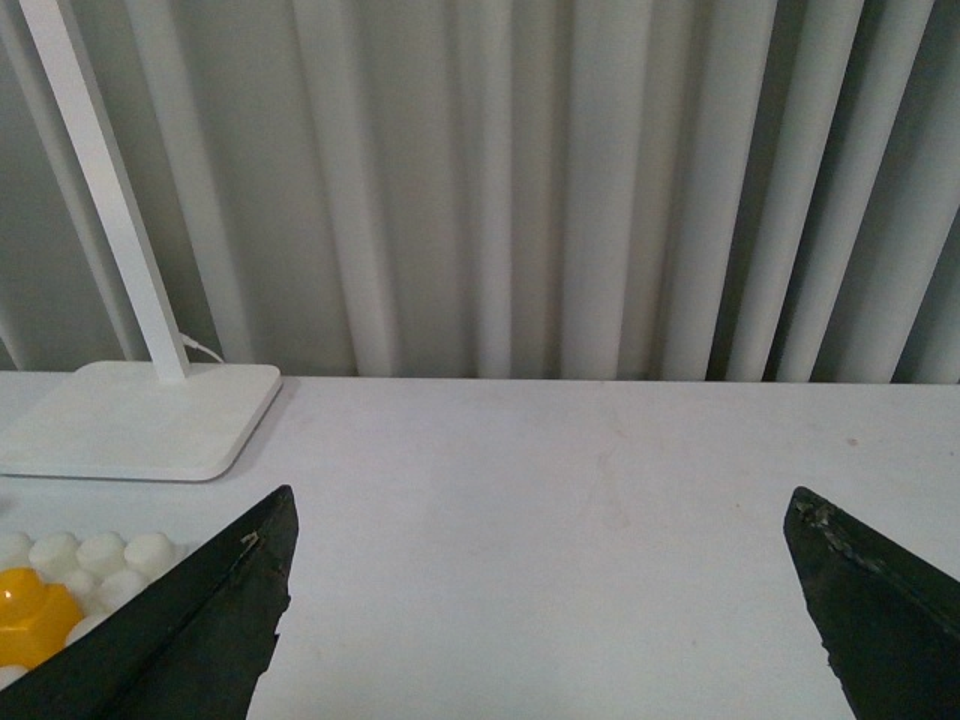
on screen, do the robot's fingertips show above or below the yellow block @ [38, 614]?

above

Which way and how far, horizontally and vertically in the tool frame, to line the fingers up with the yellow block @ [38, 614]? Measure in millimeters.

left: 244mm, down: 202mm

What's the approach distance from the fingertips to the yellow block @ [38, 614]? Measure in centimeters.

13.0cm

